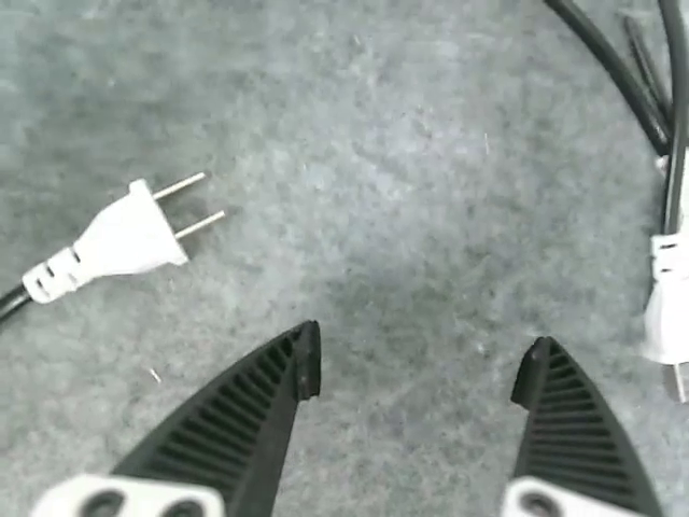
Prompt: Measure point [465, 363] to point [394, 366], straight line. In meters, please. Format: JSON
Response: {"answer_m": 0.023}

Prompt: Camera-to-point [143, 240] range? In meters, please. Format: JSON
Response: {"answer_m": 0.136}

Prompt: the depth at point [465, 363]? In meters, please. Format: JSON
Response: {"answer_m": 0.152}

Prompt: Depth to point [333, 238], please. In meters, please. Format: JSON
Response: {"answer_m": 0.148}

Prompt: Point [599, 242]: less than 0.2 meters from camera? Format: JSON
Response: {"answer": true}

Prompt: what's the real distance point [103, 429] to point [143, 240]
In meters, please. Format: JSON
Response: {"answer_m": 0.055}

Prompt: Depth to point [394, 366], please. In meters, please. Format: JSON
Response: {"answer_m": 0.150}

